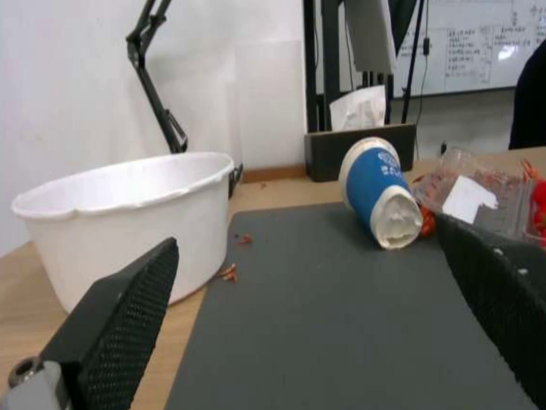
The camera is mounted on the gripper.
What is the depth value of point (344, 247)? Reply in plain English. From the viewpoint of this photo, point (344, 247) is 37.4 cm away.
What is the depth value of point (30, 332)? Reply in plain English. From the viewpoint of this photo, point (30, 332) is 29.9 cm away.
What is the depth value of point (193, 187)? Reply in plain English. From the viewpoint of this photo, point (193, 187) is 28.3 cm away.
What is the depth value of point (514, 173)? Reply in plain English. From the viewpoint of this photo, point (514, 173) is 55.1 cm away.
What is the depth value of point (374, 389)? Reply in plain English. From the viewpoint of this photo, point (374, 389) is 19.5 cm away.
